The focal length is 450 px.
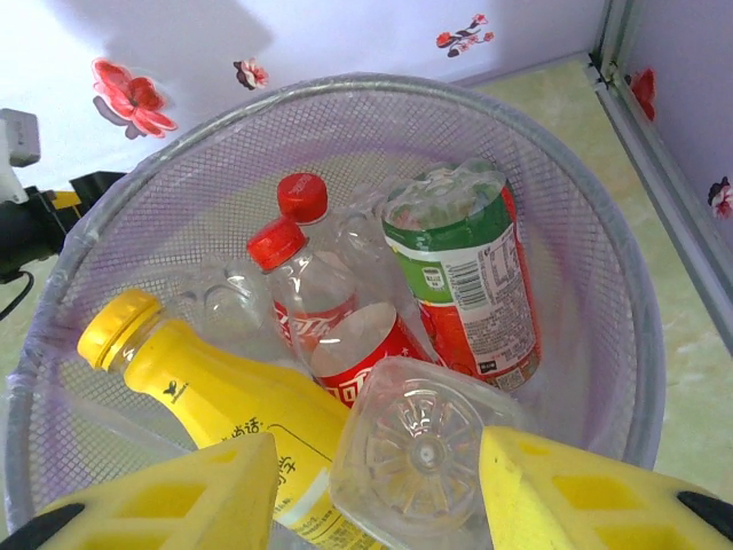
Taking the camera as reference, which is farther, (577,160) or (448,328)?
(448,328)

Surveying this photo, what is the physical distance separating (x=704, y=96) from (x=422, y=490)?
498mm

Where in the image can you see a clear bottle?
(424,454)

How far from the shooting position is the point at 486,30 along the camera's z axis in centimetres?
53.5

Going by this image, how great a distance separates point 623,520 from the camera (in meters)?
0.057

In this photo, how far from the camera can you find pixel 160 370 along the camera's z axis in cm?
21.3

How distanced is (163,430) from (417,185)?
7.38 inches

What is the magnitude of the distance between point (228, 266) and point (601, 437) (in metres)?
0.209

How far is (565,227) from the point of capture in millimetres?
189

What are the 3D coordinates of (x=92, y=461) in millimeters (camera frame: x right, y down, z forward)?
(-130, 87, 207)

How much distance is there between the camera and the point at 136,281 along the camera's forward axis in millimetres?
249

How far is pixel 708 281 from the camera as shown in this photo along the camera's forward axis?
0.422 metres

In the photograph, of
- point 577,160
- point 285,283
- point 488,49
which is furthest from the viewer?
point 488,49

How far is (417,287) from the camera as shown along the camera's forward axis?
0.703 ft

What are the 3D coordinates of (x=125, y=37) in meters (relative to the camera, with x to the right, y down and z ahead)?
(-0.271, -0.264, 0.489)

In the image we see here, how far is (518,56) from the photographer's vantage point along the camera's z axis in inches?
22.50

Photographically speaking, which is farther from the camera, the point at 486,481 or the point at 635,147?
the point at 635,147

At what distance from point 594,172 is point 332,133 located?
1.154 feet
